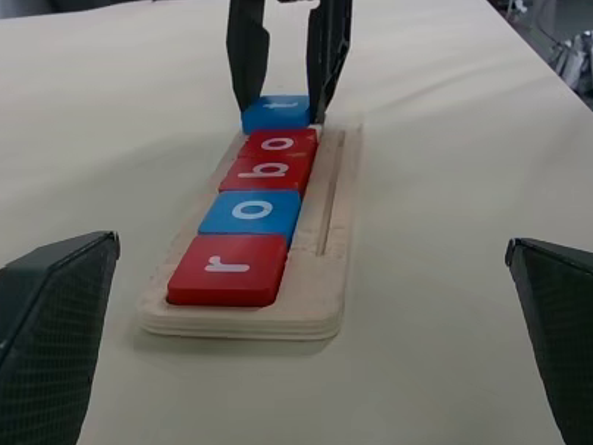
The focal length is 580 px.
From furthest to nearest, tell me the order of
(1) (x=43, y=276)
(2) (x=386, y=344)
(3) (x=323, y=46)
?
(3) (x=323, y=46)
(2) (x=386, y=344)
(1) (x=43, y=276)

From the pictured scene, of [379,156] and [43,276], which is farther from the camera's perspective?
[379,156]

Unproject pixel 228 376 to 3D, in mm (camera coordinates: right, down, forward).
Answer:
(-21, 46, 173)

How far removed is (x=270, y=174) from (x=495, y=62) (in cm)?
24.3

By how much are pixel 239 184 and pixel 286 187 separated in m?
0.022

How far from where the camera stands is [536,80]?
38.0cm

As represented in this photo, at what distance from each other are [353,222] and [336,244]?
0.033 meters

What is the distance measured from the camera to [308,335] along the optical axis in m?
0.182

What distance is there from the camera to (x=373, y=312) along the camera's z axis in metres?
0.195

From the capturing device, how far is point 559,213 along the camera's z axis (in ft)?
0.771

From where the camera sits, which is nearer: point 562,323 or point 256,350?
point 562,323

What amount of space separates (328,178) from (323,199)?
0.019 metres

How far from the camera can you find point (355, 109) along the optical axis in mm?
361

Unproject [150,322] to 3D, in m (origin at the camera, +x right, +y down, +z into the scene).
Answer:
(-0.048, 0.033, 0.190)

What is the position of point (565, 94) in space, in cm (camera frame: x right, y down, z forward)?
(16.1, -7.7, 35.1)

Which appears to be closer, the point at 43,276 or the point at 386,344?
the point at 43,276

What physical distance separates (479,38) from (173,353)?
0.392 meters

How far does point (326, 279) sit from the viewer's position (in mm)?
197

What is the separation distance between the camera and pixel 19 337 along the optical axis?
0.063 meters

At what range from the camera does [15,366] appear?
62mm

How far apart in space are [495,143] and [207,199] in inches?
6.00

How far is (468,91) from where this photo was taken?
0.370m

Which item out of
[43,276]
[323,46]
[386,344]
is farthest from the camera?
[323,46]
